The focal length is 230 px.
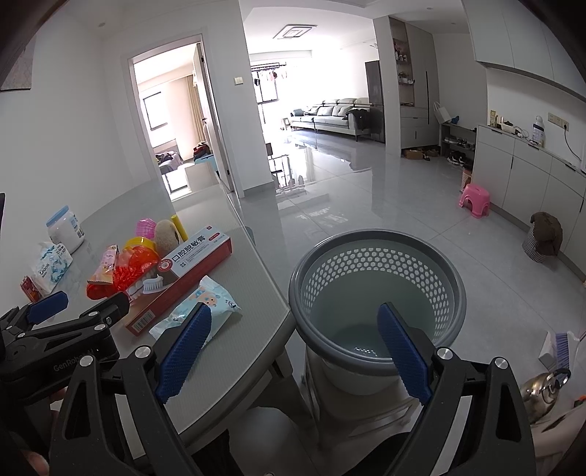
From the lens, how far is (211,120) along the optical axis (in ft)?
7.128

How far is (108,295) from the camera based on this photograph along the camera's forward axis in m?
0.246

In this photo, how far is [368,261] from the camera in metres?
0.430

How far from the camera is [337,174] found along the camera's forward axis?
2708 millimetres

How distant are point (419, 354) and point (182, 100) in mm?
6464

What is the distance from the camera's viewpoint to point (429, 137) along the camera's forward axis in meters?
3.066

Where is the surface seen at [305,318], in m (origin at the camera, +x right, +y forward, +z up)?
(0.014, 0.271, -0.085)

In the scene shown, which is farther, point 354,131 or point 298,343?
point 354,131

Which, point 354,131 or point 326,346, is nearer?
point 326,346

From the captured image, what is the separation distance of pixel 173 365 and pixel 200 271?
265 millimetres

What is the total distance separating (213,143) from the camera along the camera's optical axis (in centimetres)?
261.3

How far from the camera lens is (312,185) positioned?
2.480 metres

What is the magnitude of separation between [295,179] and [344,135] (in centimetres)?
287.4

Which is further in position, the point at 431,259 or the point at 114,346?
the point at 431,259

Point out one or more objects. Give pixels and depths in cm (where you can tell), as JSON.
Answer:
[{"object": "grey perforated basket", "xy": [377, 289], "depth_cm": 44.1}, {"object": "covered bin", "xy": [544, 236]}, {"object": "pink stool", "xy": [476, 200], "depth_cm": 153.5}]

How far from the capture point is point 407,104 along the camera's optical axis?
8.562 ft

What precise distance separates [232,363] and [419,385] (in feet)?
0.671

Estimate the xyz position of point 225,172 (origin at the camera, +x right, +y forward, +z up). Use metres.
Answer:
(-0.862, 2.619, 0.975)
